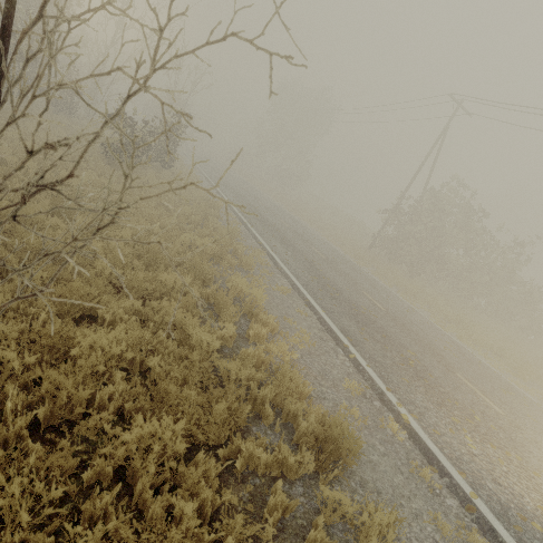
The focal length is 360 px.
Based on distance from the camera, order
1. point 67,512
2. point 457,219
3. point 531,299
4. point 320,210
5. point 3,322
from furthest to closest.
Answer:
point 320,210
point 457,219
point 531,299
point 3,322
point 67,512

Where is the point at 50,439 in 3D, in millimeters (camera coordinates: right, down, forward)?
(-2350, 1790, 3670)

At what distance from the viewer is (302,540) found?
3.80 metres

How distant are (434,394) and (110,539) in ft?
23.9

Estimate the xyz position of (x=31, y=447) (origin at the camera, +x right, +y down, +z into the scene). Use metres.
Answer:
(-2.31, 1.70, 3.32)

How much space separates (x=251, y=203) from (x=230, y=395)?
20.8m

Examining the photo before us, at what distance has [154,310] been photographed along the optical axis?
22.4ft

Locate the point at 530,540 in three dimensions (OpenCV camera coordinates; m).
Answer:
(3.62, 3.77, 5.20)

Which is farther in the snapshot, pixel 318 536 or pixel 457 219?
pixel 457 219

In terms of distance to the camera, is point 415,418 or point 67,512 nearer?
point 67,512

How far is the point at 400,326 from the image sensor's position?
40.0ft

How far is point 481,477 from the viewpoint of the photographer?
6.08m

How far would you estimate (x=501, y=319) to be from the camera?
81.6 feet

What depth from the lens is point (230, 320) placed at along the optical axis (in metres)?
7.31

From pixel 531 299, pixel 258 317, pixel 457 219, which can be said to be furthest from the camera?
pixel 457 219

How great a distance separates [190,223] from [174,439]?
33.4 feet

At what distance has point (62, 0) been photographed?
18775 mm

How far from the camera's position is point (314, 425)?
16.5 ft

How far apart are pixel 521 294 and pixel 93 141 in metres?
26.8

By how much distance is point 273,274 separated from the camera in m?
12.1

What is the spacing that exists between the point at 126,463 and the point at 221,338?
3.09 meters
